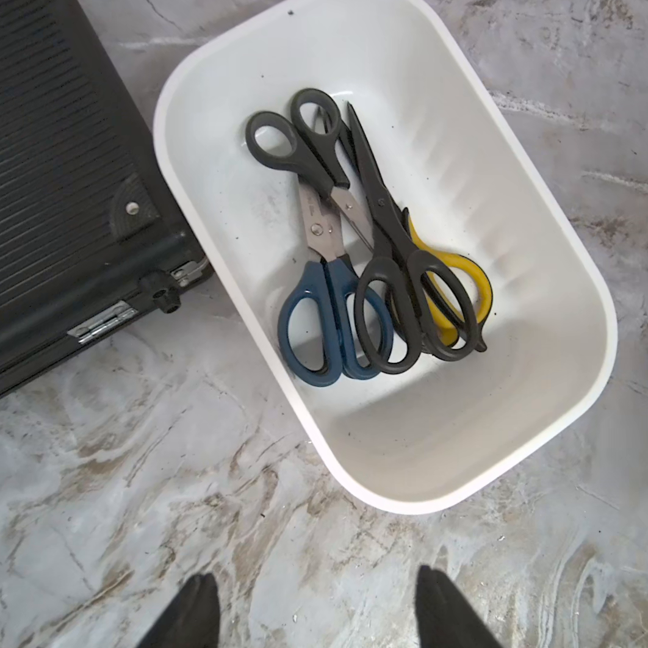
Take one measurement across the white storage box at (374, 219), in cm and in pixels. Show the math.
True size ≈ 24.4 cm
Edges: (255, 17), (517, 462)
Size in the image = sqrt((517 - 255)^2 + (462 - 17)^2) = 516 px
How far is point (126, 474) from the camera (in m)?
0.242
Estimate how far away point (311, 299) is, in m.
0.257
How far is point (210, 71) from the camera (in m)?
0.213
